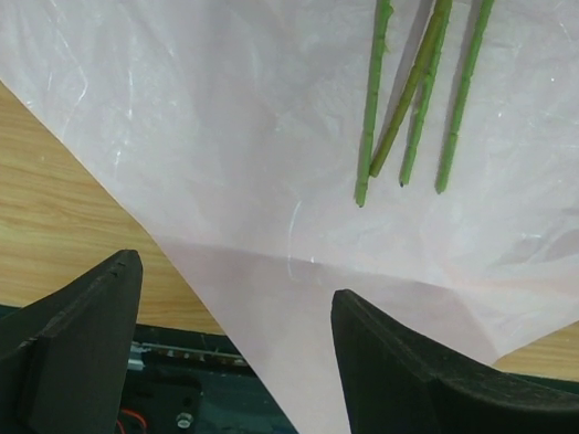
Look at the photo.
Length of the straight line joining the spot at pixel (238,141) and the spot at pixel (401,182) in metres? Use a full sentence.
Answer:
Going straight from the spot at pixel (238,141) to the spot at pixel (401,182) covers 0.099 m.
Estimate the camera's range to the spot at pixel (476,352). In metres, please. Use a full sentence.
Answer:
From the lens, the spot at pixel (476,352) is about 0.354 m away.
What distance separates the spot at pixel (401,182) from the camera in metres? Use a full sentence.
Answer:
The spot at pixel (401,182) sits 0.291 m from the camera.
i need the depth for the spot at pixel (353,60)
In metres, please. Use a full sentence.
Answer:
From where the picture was taken, the spot at pixel (353,60) is about 0.253 m away.
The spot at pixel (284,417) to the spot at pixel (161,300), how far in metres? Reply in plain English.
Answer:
Straight-line distance, the spot at pixel (284,417) to the spot at pixel (161,300): 0.152 m.
